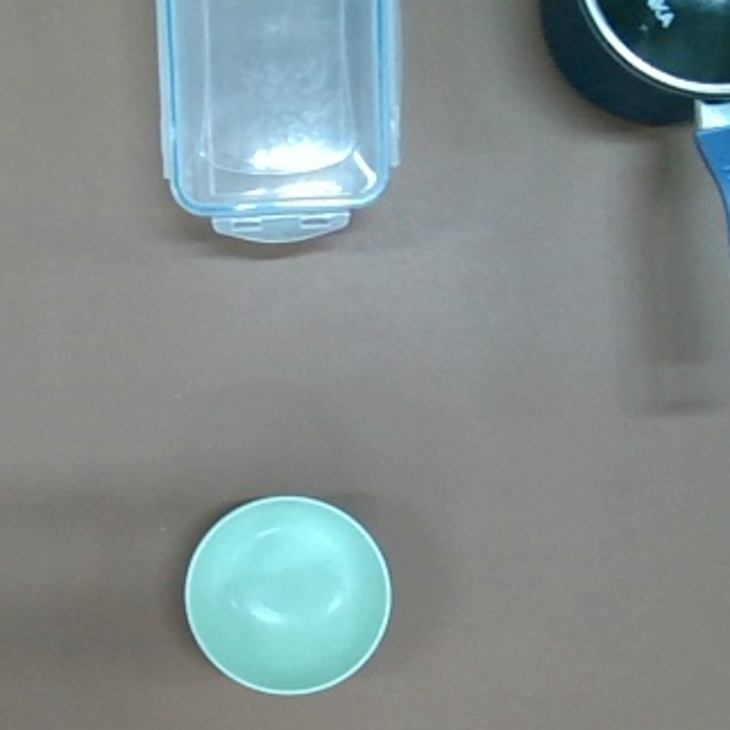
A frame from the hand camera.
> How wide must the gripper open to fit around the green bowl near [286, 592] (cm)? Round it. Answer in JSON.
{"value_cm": 14}
